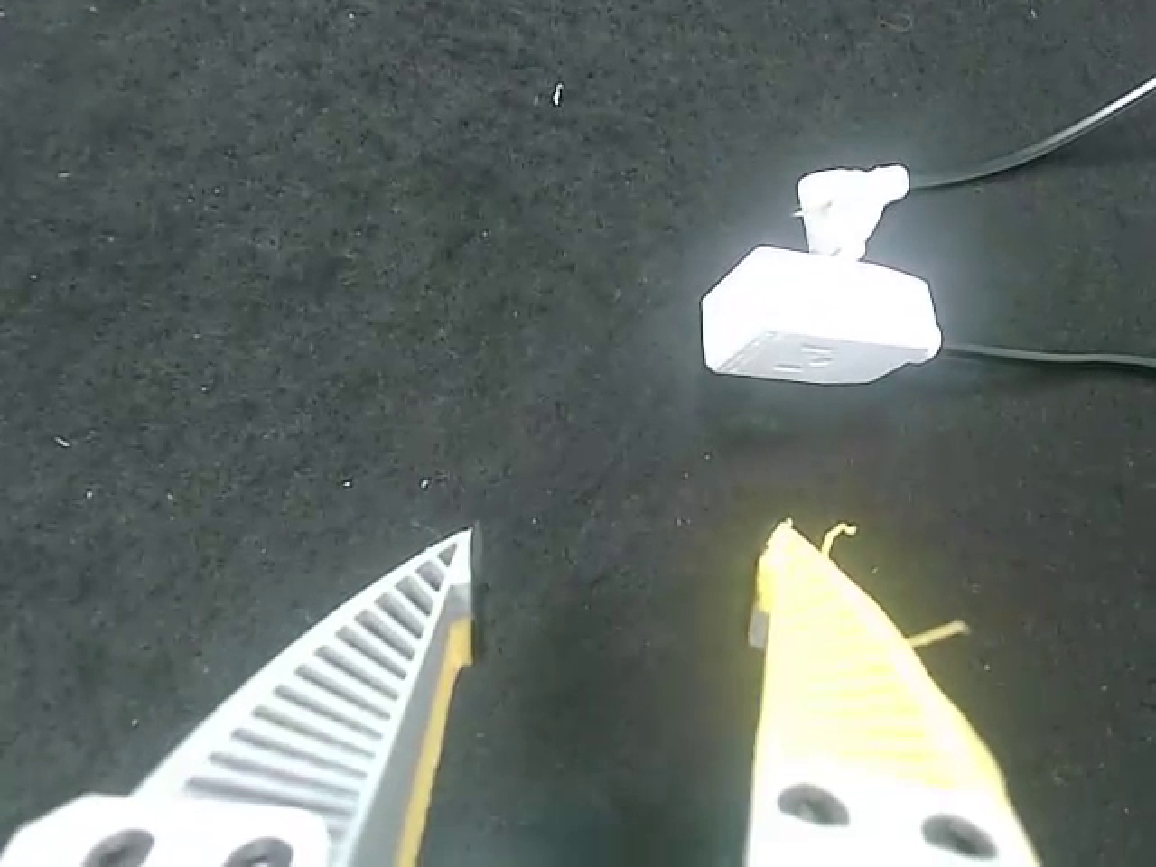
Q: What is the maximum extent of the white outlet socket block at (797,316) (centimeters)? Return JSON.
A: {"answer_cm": 5.6}
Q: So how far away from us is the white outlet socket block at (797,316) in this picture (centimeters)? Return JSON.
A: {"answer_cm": 18.3}
